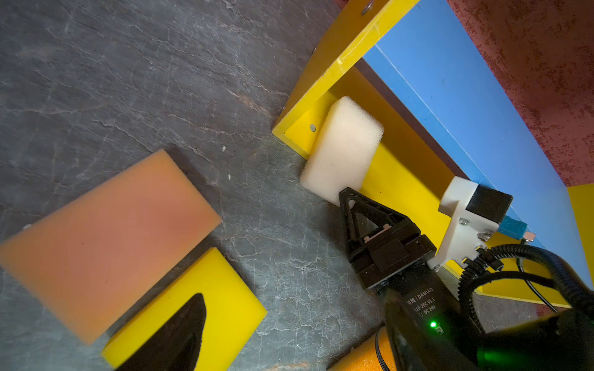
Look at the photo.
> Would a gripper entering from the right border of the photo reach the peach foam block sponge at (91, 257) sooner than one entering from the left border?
no
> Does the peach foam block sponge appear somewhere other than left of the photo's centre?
no
